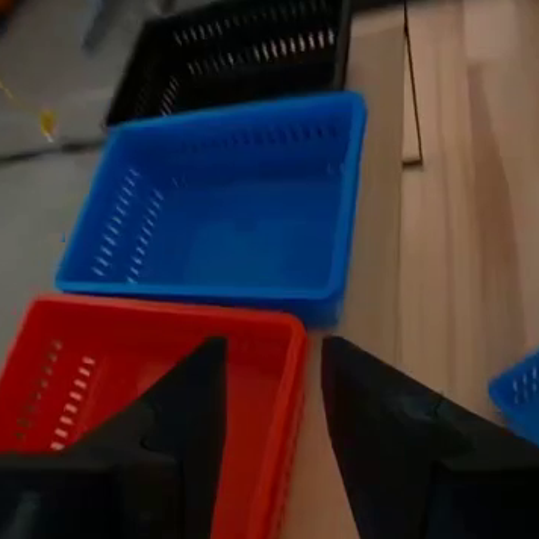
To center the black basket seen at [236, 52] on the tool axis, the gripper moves 1 cm left and 9 cm up.
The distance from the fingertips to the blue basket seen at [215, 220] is 20 cm.
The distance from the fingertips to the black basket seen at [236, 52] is 30 cm.
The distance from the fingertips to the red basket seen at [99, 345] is 19 cm.
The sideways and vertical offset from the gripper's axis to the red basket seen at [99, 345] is 9 cm left and 8 cm down.
